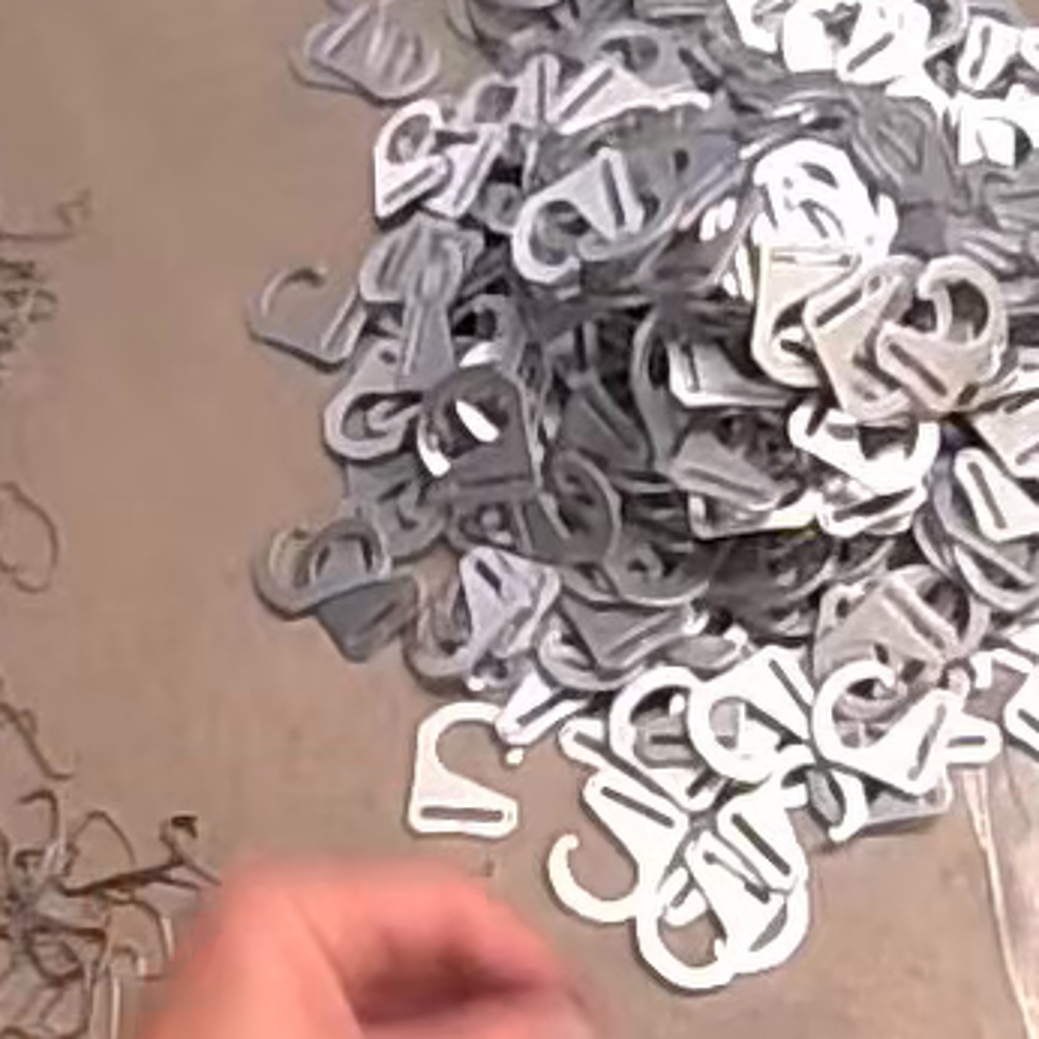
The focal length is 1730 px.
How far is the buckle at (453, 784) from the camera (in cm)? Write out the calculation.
Edges: (462, 700), (463, 840)
Physical span ≈ 4.5 cm
Span in pixels = √((463 − 462)² + (840 − 700)²) = 140 px
Depth = focal length × physical span / span in pixels = 1730 × 4.5 / 140 = 55.6 cm
